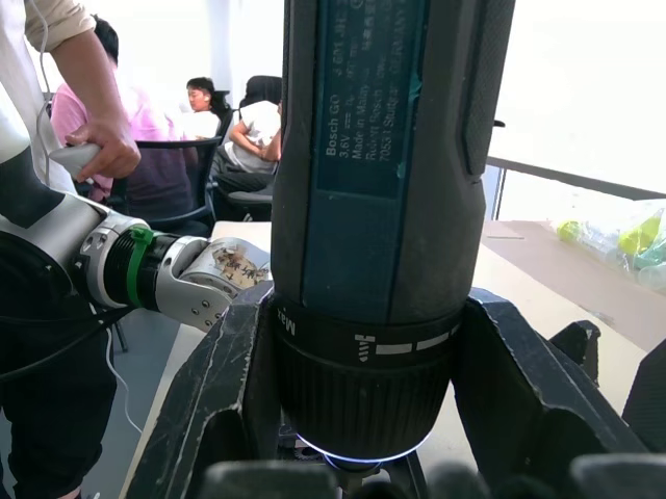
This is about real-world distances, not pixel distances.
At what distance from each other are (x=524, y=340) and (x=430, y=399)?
23 millimetres

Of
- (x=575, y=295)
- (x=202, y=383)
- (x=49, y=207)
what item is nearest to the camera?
(x=202, y=383)

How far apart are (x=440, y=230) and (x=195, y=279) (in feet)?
0.713

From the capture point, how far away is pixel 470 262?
2.77 inches

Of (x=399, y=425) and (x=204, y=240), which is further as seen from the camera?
(x=204, y=240)

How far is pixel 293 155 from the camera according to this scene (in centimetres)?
6.4

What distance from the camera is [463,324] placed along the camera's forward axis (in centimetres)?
8.0

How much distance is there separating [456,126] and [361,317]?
0.033 m

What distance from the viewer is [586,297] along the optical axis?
1.467 feet

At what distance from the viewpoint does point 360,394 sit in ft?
0.241

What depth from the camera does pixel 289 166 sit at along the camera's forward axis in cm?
6.5

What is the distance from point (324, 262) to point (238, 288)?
0.196 m

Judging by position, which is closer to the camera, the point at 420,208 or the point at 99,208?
the point at 420,208

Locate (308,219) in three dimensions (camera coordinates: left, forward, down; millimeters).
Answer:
(4, 65, -4)

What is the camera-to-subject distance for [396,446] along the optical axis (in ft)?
0.269

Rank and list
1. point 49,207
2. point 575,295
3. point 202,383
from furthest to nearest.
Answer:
point 575,295 > point 49,207 > point 202,383

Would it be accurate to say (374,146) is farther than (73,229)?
No

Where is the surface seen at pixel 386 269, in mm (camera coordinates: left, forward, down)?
(-8, 64, 3)

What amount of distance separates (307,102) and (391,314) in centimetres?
3.6

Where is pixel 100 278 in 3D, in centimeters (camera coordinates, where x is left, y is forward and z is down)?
(15.4, 26.8, 2.0)

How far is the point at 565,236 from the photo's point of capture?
2.089 ft

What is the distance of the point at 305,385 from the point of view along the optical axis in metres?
0.076
